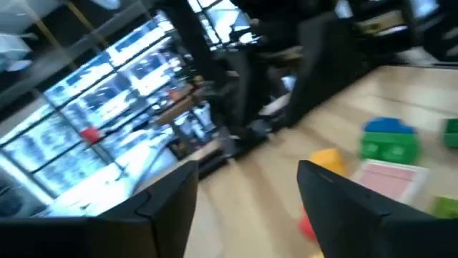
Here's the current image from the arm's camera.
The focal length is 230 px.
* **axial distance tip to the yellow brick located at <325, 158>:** 205 mm
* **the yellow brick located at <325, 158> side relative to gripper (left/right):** right
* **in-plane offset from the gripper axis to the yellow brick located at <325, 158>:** right: 126 mm, down: 95 mm
